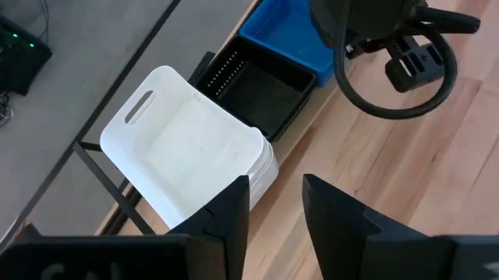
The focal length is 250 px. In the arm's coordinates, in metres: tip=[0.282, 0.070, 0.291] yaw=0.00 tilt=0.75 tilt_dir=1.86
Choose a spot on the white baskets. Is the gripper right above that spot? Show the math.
White baskets: pixel (187, 148)
Where the gripper would land: (311, 223)
Error right in the picture: about -0.167 m
Error up in the picture: about 0.106 m
Picture right, in the arm's axes = (cos(yaw), sin(yaw)) = (cos(0.00), sin(0.00)) = (1.000, 0.000)
Picture up, in the arm's axes = (-sin(yaw), cos(yaw)) = (0.000, 1.000)
Move = error right * picture right + error up * picture up = -0.167 * (1.000, 0.000) + 0.106 * (0.000, 1.000) = (-0.167, 0.106) m
Target = tip + move = (0.282, 0.070) + (-0.167, 0.106) = (0.115, 0.176) m
Distance to move = sqrt((-0.167)^2 + 0.106^2) = 0.198 m
Lined up (within 0.02 m)? 0.198 >= 0.02, so no
